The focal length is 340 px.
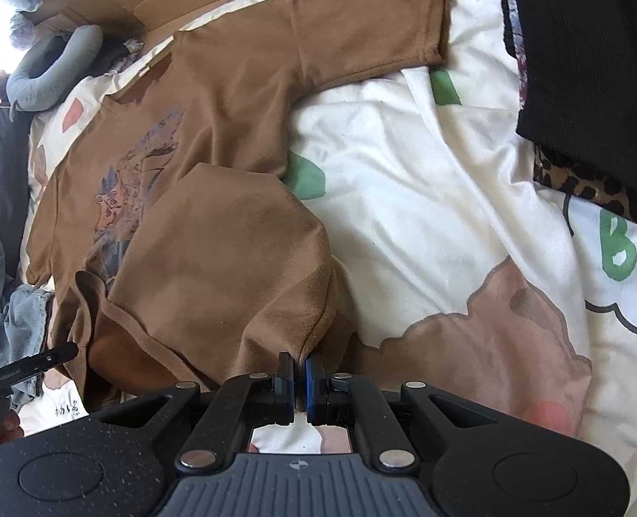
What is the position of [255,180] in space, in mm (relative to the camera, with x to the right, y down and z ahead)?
(-48, -61, 254)

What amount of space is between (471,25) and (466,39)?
21mm

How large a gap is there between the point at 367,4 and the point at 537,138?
252mm

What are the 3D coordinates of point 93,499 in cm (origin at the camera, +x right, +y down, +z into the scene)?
(-3.7, 3.9, 3.5)

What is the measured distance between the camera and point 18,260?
627mm

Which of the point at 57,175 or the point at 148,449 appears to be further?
the point at 57,175

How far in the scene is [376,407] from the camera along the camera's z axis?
7.7 cm

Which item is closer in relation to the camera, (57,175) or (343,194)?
(343,194)

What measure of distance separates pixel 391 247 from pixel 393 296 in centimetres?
3.4

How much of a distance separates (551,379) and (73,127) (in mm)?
839

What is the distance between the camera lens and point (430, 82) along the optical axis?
0.789 ft

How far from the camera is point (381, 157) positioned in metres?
0.25

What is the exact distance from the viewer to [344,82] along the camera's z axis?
0.28m

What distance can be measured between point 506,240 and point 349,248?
111 millimetres

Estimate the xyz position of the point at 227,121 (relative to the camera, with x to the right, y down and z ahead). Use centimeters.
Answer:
(-9.1, -14.2, 31.9)

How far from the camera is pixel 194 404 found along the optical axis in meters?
0.08

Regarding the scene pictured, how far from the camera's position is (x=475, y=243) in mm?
202

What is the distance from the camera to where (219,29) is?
40.3cm

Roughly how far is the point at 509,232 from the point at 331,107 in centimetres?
18.6

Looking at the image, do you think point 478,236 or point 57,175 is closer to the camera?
point 478,236

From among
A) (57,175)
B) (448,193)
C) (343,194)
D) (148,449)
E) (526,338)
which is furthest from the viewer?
(57,175)

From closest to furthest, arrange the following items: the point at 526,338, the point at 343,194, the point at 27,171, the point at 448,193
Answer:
the point at 526,338
the point at 448,193
the point at 343,194
the point at 27,171

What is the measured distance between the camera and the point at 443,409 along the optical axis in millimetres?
79
